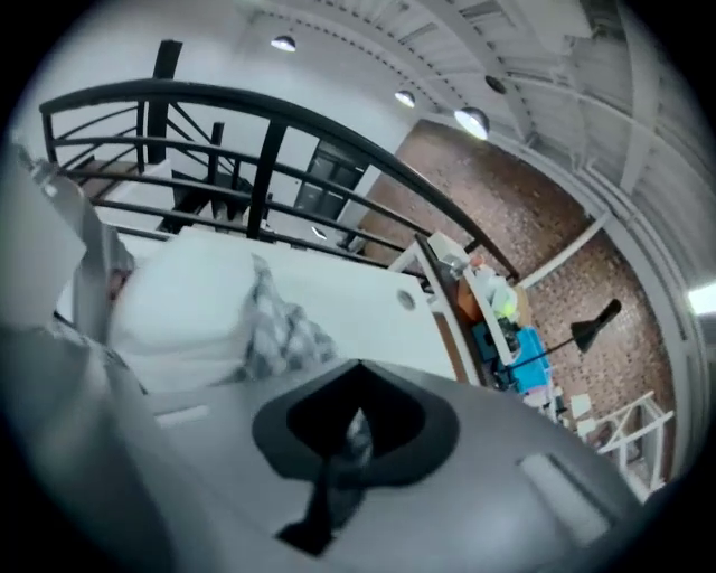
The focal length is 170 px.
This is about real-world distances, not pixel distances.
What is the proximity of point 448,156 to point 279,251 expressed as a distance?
4.663 meters

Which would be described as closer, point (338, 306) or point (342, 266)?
point (338, 306)

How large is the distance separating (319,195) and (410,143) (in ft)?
12.143

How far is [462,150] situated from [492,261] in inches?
105.03

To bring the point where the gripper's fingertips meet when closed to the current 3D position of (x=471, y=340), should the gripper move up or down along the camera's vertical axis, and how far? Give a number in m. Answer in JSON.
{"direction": "down", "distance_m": 0.174}

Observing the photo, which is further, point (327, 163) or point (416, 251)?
point (327, 163)

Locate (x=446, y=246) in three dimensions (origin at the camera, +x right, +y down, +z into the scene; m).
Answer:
(0.410, -0.154, 0.752)

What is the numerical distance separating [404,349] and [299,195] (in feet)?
22.296

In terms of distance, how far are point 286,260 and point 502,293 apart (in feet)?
2.290

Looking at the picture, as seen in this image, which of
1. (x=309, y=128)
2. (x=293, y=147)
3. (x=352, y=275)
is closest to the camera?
(x=352, y=275)

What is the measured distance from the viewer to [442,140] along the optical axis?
11.154ft

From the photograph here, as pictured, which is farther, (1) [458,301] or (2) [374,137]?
(2) [374,137]

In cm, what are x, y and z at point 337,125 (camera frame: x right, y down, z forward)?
(-8.2, -52.7, 46.1)

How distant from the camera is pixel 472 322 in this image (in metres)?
0.589

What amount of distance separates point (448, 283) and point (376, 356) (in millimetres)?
547

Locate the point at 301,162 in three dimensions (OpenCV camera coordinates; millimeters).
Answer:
(-1950, -3795, 4725)

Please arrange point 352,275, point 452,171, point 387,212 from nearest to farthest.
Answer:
point 352,275, point 387,212, point 452,171

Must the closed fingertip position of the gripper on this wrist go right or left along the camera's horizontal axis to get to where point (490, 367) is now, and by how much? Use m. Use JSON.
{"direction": "right", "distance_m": 0.493}

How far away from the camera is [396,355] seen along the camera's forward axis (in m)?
0.310

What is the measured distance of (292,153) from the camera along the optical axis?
4393mm

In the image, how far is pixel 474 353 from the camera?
508 millimetres

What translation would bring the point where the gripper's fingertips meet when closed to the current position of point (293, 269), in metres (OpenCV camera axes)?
(-0.121, -0.072, 0.200)

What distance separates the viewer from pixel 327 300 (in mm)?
304

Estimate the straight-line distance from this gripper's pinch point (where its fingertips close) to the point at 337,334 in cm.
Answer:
17.5

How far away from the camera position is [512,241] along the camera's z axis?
2.032m

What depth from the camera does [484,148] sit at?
2.442 m

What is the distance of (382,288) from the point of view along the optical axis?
1.350 ft
